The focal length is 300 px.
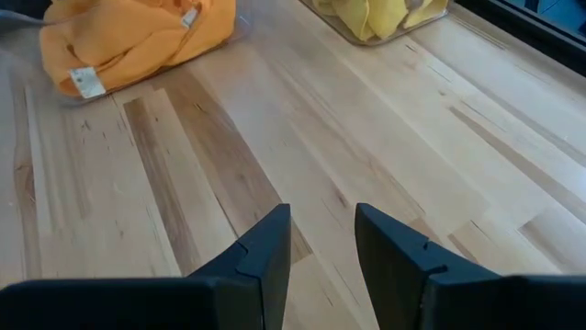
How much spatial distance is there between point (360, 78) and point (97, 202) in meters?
0.268

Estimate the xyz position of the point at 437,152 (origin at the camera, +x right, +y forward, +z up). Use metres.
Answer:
(0.124, 0.253, 0.011)

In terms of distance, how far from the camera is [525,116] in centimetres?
26.7

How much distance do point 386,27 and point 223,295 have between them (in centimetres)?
34.6

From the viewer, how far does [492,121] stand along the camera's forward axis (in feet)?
0.874

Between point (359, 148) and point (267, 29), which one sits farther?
point (267, 29)

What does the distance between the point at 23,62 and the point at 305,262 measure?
1.344 ft

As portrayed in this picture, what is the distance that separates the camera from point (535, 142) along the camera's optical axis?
0.251 m

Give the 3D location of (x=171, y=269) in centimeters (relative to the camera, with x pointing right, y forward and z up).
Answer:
(-8.7, 21.4, -7.5)

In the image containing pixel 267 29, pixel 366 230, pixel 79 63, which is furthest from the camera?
pixel 267 29

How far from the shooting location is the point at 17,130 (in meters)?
0.299

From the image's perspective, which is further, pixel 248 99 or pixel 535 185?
pixel 248 99

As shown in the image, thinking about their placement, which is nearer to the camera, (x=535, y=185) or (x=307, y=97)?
(x=535, y=185)

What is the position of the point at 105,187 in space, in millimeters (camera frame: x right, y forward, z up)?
(-160, 256, -19)

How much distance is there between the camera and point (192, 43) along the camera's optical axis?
32.2 cm

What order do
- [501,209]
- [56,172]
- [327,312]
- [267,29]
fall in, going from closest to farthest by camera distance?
[327,312]
[501,209]
[56,172]
[267,29]

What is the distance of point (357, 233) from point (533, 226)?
0.191 m

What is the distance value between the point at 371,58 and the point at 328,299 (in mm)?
251

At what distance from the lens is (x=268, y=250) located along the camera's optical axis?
0.069 m

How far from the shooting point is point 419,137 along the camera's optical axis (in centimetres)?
26.3

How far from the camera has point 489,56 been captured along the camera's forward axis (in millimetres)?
314

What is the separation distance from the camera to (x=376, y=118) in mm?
278

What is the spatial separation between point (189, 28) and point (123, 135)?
128 millimetres
